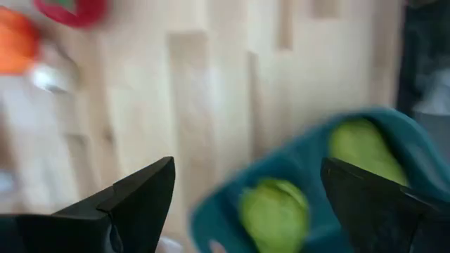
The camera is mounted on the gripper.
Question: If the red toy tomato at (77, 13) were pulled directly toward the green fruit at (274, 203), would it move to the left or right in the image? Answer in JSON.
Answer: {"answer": "right"}

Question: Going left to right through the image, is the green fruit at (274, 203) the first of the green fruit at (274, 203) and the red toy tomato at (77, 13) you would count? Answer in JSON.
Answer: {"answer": "no"}

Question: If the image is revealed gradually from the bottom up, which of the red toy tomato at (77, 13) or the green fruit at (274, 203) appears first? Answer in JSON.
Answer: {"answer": "the green fruit"}

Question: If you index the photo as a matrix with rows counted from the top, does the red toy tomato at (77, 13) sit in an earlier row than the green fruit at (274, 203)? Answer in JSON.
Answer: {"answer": "yes"}

